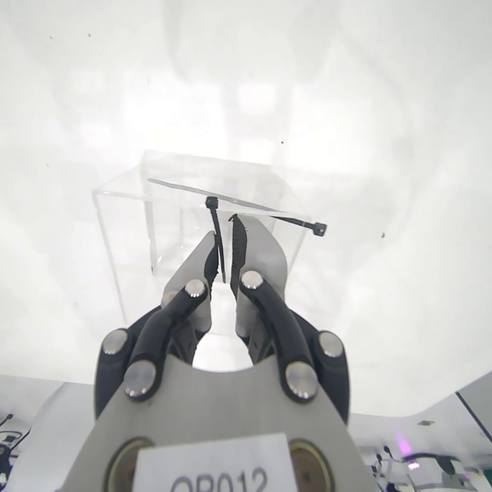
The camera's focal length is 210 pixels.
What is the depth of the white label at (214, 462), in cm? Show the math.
Physical span ≈ 3.2 cm
Endpoints: (136, 462), (291, 462)
Apparent span = 291 − 136 = 155 px
Depth = focal length × physical span / apparent span = 210 × 3.2 / 155 = 4.3 cm
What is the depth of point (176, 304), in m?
0.08
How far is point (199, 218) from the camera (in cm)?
14.1
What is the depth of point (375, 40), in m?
0.09
